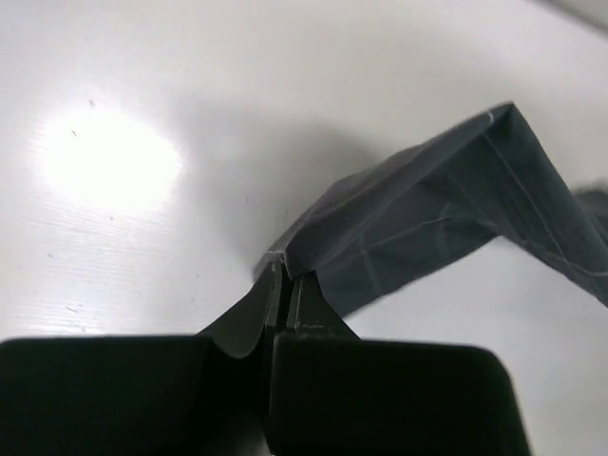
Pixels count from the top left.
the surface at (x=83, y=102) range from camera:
34.2 cm.
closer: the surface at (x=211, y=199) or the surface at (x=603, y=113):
The surface at (x=211, y=199).
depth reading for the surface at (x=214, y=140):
37.9 cm.
